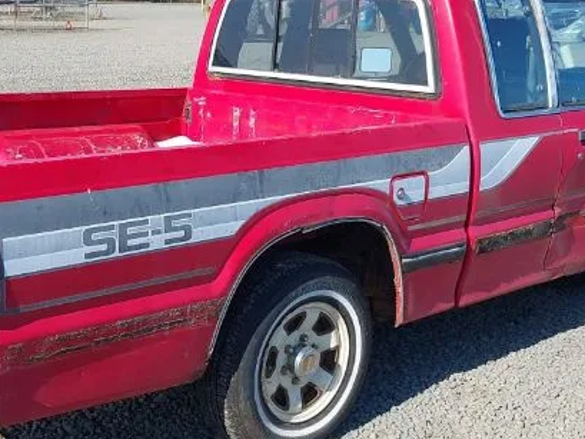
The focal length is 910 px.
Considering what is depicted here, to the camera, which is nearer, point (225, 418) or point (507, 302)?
point (225, 418)

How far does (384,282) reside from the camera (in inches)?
149

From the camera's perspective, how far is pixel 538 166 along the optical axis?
164 inches

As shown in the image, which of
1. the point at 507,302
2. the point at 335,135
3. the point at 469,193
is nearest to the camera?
the point at 335,135

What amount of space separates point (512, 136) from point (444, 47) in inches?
19.3

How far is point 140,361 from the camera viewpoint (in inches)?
114

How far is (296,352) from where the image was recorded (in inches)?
139

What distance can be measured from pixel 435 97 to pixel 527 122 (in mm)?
461

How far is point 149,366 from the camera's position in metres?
2.94

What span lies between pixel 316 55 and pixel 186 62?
50.3 feet

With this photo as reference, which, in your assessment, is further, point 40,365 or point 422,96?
point 422,96

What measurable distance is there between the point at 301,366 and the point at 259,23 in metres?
2.04

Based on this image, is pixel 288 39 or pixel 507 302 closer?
pixel 288 39

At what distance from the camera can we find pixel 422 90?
3980 millimetres

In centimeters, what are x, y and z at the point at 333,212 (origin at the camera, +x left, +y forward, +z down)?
(-15, 333, -3)

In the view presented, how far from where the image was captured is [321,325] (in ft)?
12.0

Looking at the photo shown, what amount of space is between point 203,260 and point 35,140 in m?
1.78

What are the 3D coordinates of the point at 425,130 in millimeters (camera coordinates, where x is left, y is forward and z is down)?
(-519, 3624, -347)

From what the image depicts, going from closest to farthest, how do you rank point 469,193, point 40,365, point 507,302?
point 40,365 < point 469,193 < point 507,302

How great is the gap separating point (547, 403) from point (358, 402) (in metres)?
0.85

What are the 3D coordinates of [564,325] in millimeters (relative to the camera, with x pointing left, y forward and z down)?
(-1495, 5114, 586)

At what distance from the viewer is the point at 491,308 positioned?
5368mm

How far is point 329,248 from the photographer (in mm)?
3824
